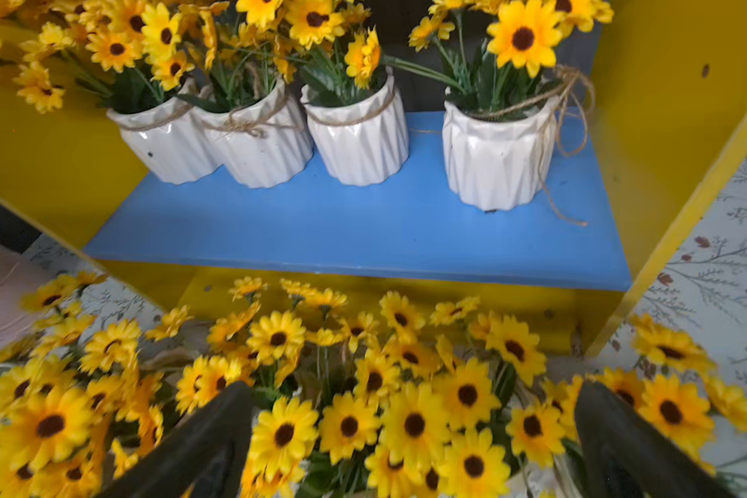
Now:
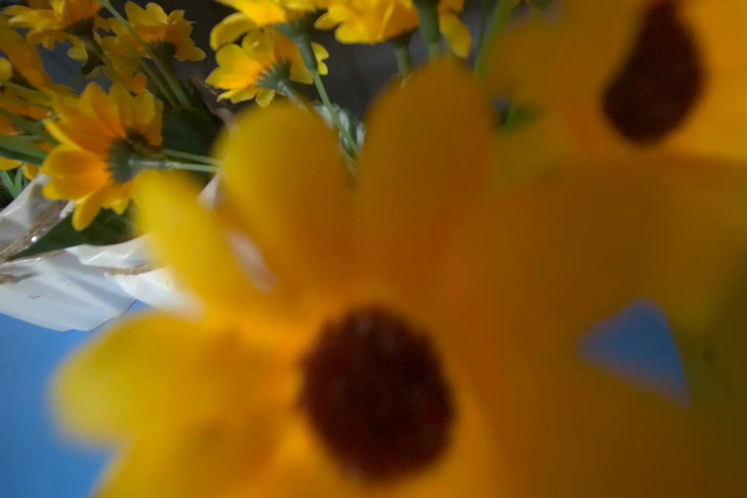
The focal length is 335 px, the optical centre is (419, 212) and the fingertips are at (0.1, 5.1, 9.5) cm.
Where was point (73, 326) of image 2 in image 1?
[264, 183]
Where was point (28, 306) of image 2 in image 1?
[255, 159]
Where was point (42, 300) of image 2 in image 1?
[263, 155]
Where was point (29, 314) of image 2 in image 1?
[249, 167]
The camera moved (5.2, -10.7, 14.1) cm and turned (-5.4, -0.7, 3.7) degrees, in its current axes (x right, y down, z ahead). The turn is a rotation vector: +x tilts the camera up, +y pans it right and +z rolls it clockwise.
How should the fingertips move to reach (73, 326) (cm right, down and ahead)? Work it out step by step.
In image 1: (264, 183)
Lens distortion: small
Without the rotation = (264, 183) rotated by (5.4, 0.7, -3.7) degrees = (265, 161)
Parallax in x = 265 − 73 = 192 px
Pixels from centre = 265 − 419 = -154 px
Depth = (focal length × move right − pixels from centre × move ahead) ÷ parallax = (335 × 5.2 − (-154) × 14.1) ÷ 192 = (1742 − (-2171.4)) ÷ 192 = 3913.4 ÷ 192 = 20.4 cm
Right of the camera ≈ -21.1 cm
Down from the camera ≈ 6.5 cm
From the fingertips = (right, down, depth) − fingertips = (-21.1, 6.5, 20.4) − (0.1, 5.1, 9.5) = (-21.2, 1.4, 10.9) cm
Is that point where the fingertips would close? no
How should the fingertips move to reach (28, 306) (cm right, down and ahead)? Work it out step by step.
In image 1: (255, 159)
Lens distortion: small
Without the rotation = (255, 159) rotated by (5.4, 0.7, -3.7) degrees = (253, 137)
Parallax in x = 253 − 28 = 225 px
Pixels from centre = 253 − 419 = -166 px
Depth = (focal length × move right − pixels from centre × move ahead) ÷ parallax = (335 × 5.2 − (-166) × 14.1) ÷ 225 = (1742 − (-2340.6)) ÷ 225 = 4082.6 ÷ 225 = 18.1 cm
Right of the camera ≈ -21.2 cm
Down from the camera ≈ 4.8 cm
From the fingertips = (right, down, depth) − fingertips = (-21.2, 4.8, 18.1) − (0.1, 5.1, 9.5) = (-21.3, -0.3, 8.6) cm
Is that point where the fingertips would close? no
